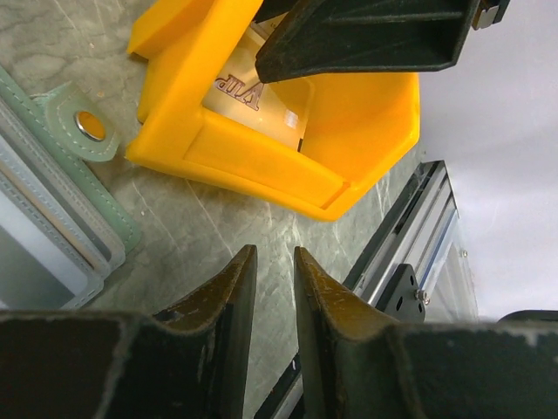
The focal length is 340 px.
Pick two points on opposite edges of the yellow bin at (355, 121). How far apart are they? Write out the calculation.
Real size: about 12.6 cm
Opposite edges: (148, 66), (412, 147)
Apparent size = sqrt((412 - 148)^2 + (147 - 66)^2) = 276 px
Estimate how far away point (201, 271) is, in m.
0.165
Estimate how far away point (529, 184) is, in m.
0.412
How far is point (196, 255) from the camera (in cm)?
16.3
